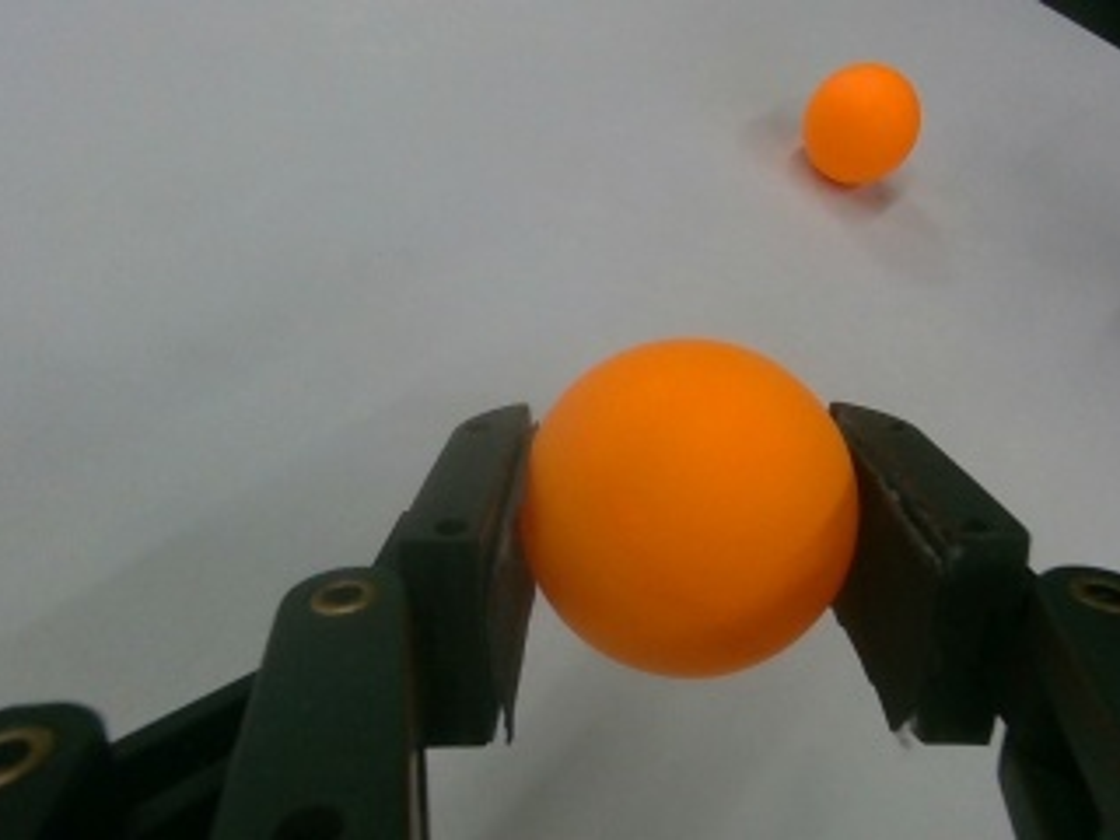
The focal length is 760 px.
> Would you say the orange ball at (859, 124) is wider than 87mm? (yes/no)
no
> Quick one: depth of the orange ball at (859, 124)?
25.3cm
